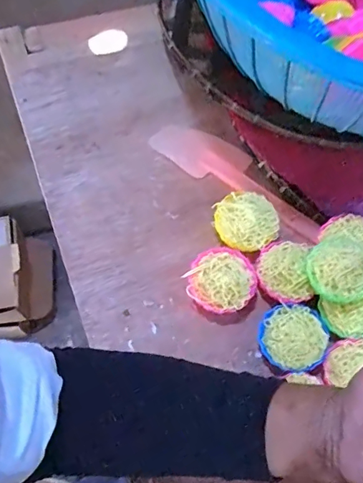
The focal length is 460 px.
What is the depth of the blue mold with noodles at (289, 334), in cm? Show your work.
Endpoints: (257, 337), (330, 337)
True span ≈ 6.6 cm
Apparent span = 330 − 257 = 73 px
Depth = focal length × true span ÷ apparent span = 460 × 6.6 ÷ 73 = 41.6 cm
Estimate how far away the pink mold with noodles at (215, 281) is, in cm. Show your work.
Endpoints: (183, 277), (257, 277)
True span ≈ 6.9 cm
Apparent span = 257 − 183 = 74 px
Depth = focal length × true span ÷ apparent span = 460 × 6.9 ÷ 74 = 42.9 cm
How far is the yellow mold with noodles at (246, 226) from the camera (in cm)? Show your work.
Endpoints: (213, 222), (280, 222)
True span ≈ 6.6 cm
Apparent span = 280 − 213 = 67 px
Depth = focal length × true span ÷ apparent span = 460 × 6.6 ÷ 67 = 45.3 cm
